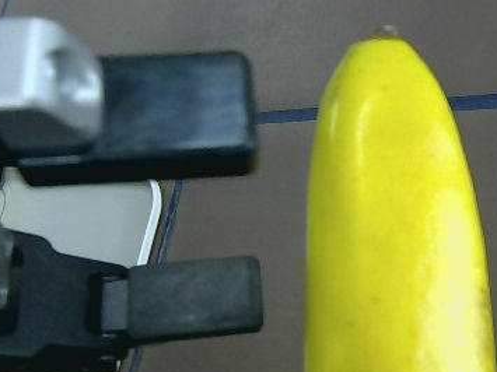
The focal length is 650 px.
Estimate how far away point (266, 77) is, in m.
0.523
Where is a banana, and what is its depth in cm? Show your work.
Location: (399, 343)
Endpoints: (307, 281), (487, 281)
Apparent span = 487 - 307 = 180 px
True span: about 3.3 cm
Distance from the camera = focal length * true span / apparent span = 650 * 3.3 / 180 = 11.9 cm
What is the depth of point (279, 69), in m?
0.518
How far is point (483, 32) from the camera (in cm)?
42.3
